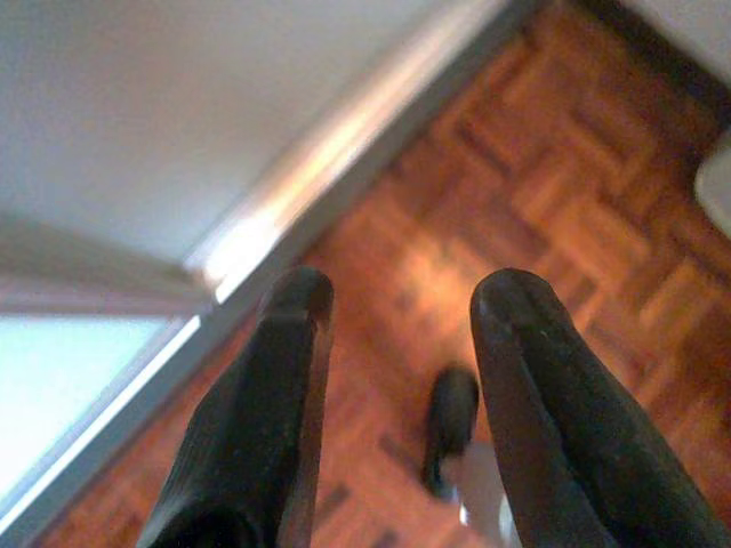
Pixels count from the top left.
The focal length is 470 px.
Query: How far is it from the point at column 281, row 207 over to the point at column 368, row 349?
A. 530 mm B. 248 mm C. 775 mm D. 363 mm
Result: B.
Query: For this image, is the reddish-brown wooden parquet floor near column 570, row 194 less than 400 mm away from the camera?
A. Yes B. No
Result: B.
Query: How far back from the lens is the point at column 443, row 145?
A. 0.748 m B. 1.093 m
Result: A.
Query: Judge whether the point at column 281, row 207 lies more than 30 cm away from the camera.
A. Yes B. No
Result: A.
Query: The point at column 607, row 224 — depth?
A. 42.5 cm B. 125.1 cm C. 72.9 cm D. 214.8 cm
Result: C.
